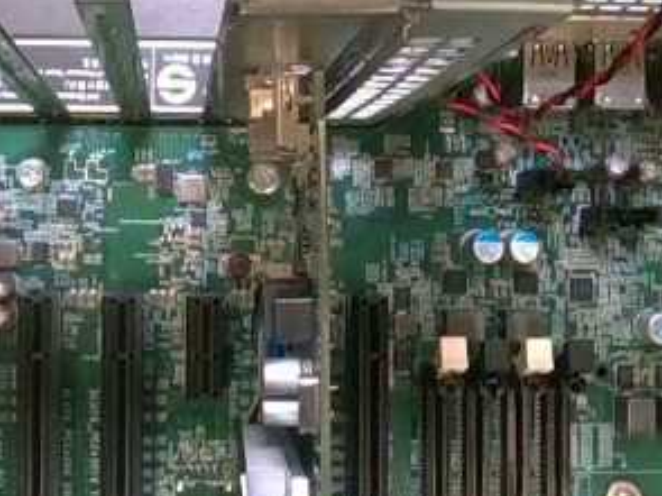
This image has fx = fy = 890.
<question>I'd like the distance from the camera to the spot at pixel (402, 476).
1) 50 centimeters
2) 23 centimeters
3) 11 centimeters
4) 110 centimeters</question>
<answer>2)</answer>
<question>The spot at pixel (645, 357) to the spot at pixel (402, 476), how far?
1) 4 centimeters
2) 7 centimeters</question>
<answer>2)</answer>
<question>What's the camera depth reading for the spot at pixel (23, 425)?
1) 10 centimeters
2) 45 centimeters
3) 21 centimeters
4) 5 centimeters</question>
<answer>3)</answer>
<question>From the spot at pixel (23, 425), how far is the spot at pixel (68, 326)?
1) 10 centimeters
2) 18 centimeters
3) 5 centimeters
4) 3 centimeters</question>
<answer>4)</answer>
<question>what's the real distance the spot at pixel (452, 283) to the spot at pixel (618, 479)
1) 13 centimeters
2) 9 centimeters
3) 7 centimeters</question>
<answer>3)</answer>
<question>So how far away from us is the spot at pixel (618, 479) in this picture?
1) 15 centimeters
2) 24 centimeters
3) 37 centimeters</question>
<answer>2)</answer>
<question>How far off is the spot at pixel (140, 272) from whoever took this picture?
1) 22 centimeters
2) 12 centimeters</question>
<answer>1)</answer>
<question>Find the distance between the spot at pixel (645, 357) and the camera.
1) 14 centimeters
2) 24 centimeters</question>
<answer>2)</answer>
